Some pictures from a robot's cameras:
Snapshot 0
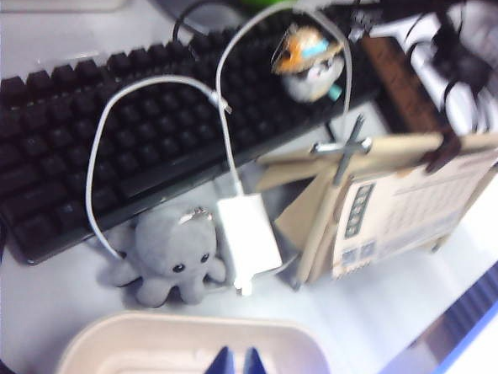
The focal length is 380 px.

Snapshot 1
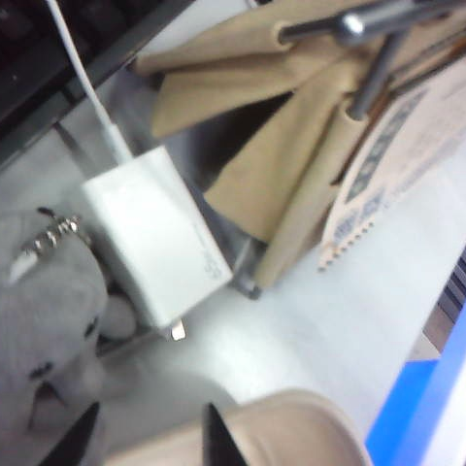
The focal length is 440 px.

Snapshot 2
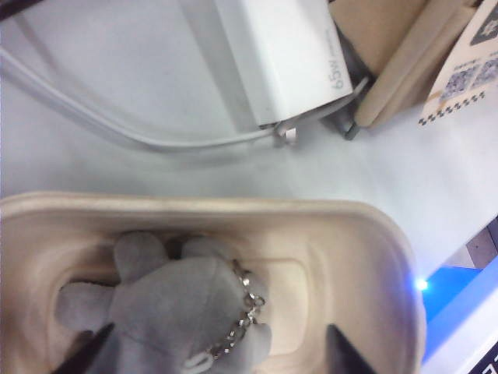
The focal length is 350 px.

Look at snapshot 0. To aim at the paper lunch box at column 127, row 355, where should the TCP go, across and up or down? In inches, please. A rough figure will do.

Left by 4 inches / down by 6 inches

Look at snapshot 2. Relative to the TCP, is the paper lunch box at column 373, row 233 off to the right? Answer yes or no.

Yes

